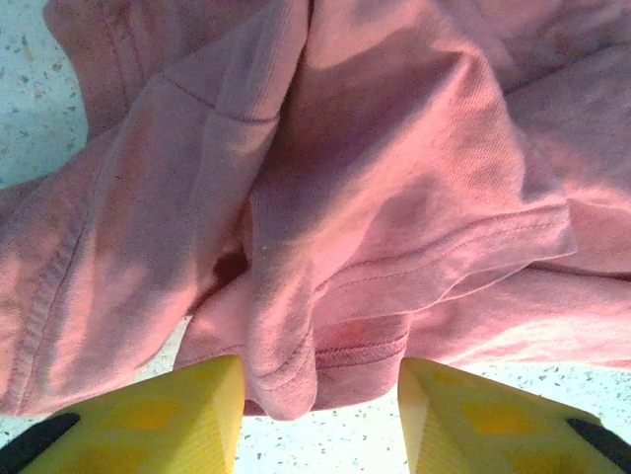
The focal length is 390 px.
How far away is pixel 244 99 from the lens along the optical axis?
0.324 ft

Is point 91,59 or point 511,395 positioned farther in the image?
point 91,59

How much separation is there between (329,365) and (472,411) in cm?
8.7

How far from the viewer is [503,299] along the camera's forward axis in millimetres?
153

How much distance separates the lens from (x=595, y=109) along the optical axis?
0.140m

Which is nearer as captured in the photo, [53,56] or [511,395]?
[511,395]

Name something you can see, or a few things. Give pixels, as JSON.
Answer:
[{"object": "pink t-shirt", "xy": [375, 197]}]

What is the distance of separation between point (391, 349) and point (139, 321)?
0.297 feet

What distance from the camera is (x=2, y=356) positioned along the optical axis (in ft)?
0.448

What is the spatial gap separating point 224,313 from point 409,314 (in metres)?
0.068

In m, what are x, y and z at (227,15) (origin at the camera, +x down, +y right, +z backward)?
(-0.088, -0.035, -0.152)

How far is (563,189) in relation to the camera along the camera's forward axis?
136 millimetres

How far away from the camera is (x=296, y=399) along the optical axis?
13.3 centimetres

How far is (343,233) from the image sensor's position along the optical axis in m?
0.124

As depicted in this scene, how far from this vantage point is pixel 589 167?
0.134 metres

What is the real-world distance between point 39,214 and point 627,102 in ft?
0.697

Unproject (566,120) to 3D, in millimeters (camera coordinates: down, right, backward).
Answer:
(-42, 92, -139)

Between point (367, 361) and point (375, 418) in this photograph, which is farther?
point (375, 418)
